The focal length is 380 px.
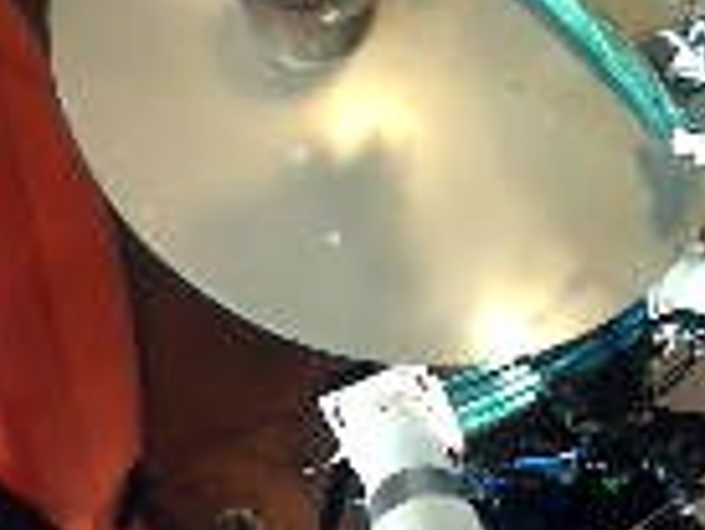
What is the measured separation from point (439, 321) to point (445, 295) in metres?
0.03

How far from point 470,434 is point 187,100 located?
51.2 centimetres

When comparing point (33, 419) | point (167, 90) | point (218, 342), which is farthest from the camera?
point (218, 342)

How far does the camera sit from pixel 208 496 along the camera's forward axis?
1.21 m

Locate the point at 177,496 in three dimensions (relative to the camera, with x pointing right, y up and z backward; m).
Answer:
(-0.607, -0.839, -1.202)

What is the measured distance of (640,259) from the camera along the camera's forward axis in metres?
0.38

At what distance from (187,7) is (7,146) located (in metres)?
0.64

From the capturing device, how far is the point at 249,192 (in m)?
0.34

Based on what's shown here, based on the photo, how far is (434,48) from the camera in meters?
0.32

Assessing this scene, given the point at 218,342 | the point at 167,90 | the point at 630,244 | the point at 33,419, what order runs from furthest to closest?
the point at 218,342 → the point at 33,419 → the point at 630,244 → the point at 167,90

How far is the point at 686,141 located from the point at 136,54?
1.789ft

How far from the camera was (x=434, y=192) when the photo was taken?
13.76 inches

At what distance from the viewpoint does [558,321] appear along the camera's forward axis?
38.4 cm

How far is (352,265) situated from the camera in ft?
1.17

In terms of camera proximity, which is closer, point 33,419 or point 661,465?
point 661,465

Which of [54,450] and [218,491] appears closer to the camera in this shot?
[54,450]

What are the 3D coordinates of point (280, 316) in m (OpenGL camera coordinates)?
(-0.068, -0.050, -0.361)

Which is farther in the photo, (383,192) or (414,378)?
(414,378)

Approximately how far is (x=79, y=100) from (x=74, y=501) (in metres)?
0.88

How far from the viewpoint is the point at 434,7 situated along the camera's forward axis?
0.32 metres

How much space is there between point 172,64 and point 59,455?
32.41 inches

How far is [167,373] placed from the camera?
1106 millimetres

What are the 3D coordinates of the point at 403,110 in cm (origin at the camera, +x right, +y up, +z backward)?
(4.8, 14.1, -33.3)
